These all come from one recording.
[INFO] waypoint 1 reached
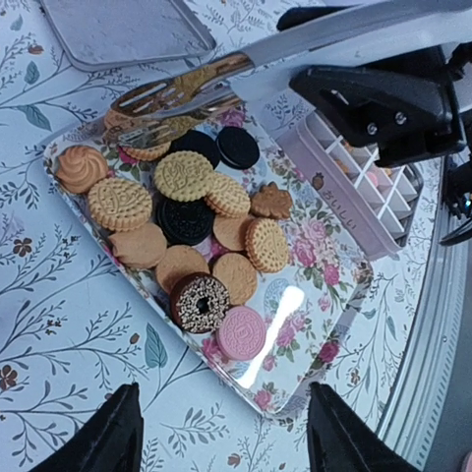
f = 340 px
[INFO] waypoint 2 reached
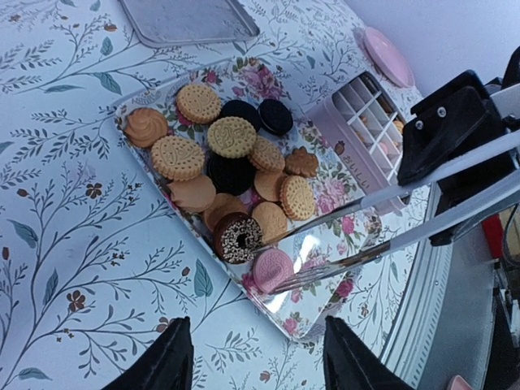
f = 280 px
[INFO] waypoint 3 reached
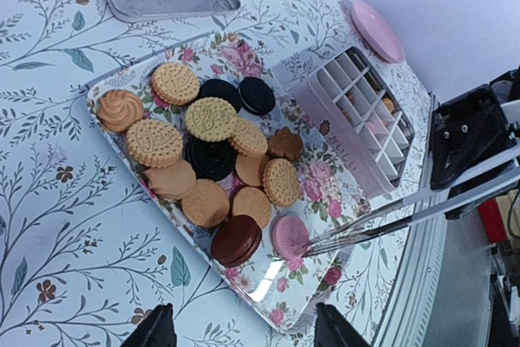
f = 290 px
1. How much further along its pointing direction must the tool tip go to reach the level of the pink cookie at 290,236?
It's 0.167 m.
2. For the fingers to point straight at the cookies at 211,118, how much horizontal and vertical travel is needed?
Approximately 0.031 m left and 0.017 m up.
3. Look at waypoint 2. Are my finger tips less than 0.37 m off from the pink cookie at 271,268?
Yes
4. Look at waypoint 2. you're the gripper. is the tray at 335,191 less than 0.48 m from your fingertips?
Yes
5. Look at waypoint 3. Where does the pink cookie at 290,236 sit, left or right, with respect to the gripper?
Right, I think.
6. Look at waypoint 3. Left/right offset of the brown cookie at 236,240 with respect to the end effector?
That's 0.007 m left.
